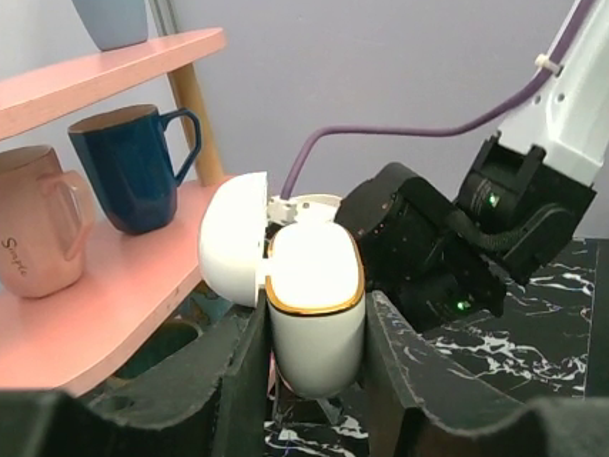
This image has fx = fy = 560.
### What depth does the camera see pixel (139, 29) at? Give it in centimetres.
~59.2 centimetres

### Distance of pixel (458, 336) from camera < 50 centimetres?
no

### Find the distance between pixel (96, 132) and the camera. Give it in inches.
~20.1 inches

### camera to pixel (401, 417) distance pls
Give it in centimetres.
~7.1 centimetres

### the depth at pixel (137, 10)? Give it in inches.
~23.0 inches

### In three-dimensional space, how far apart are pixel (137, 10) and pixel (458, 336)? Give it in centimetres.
~49.4 centimetres

